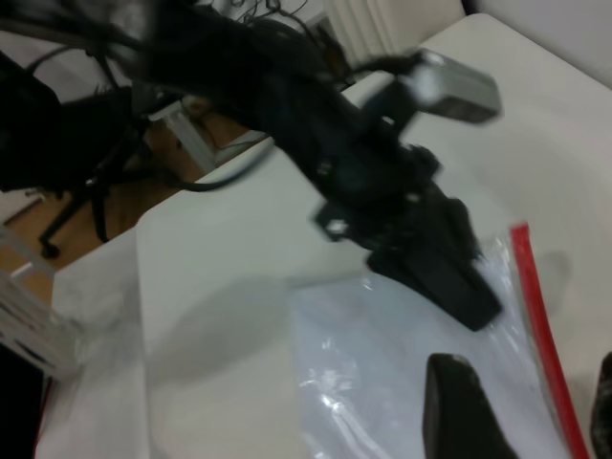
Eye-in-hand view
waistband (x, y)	No waistband in view.
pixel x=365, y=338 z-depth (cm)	54.5
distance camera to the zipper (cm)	44.9
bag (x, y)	x=382, y=383
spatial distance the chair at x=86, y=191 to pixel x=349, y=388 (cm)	191.4
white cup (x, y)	Not in frame.
